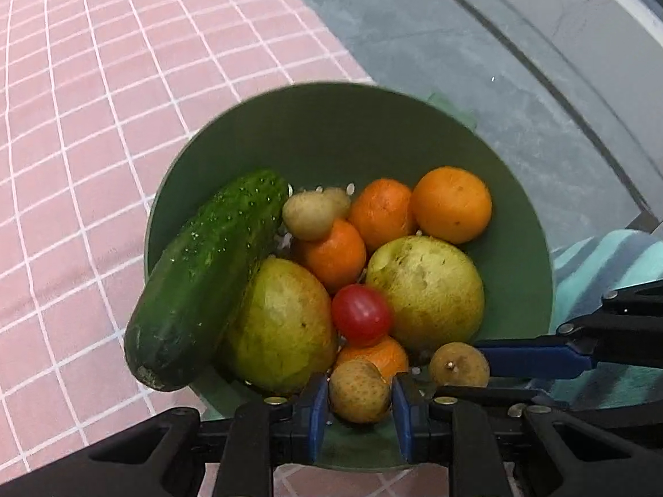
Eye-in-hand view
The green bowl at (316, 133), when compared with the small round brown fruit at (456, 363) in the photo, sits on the left.
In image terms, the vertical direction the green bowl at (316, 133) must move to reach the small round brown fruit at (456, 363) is down.
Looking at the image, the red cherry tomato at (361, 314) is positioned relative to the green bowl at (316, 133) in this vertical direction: down.
